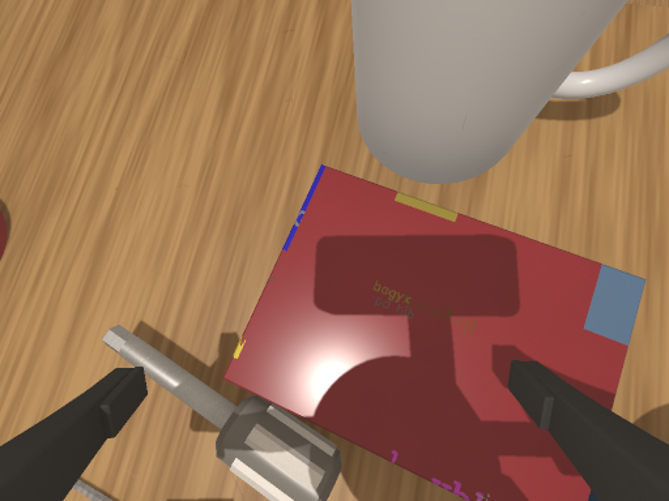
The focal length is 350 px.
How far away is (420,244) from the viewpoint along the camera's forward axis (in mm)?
131

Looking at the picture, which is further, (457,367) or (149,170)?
(149,170)

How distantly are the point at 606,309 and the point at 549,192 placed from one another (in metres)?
0.06

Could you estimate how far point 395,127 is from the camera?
129mm

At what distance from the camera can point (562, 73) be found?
0.10 metres

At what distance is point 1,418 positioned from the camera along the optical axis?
15.5cm

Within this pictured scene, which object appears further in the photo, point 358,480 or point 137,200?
point 137,200

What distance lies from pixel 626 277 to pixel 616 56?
116mm

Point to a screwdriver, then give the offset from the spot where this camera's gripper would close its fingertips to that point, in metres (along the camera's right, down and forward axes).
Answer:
(246, 432), offset (-0.029, 0.027, 0.022)

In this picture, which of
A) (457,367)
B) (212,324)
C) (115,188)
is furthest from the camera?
(115,188)

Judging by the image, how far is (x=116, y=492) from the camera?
143 mm

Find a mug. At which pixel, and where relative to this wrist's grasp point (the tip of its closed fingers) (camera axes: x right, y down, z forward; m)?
[474,76], offset (0.039, -0.082, -0.006)

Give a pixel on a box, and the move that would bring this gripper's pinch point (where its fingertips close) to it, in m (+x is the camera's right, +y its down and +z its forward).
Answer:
(433, 337), offset (0.036, -0.005, 0.024)

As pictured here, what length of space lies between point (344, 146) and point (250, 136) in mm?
48

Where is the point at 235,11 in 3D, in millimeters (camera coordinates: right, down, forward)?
(-55, -134, 193)

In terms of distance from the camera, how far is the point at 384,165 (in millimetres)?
163

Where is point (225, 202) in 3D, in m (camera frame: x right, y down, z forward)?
(-0.053, -0.023, 0.168)

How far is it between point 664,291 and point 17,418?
0.924 ft

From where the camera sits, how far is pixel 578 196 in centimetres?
15.3

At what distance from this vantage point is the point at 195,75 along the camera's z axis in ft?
0.61
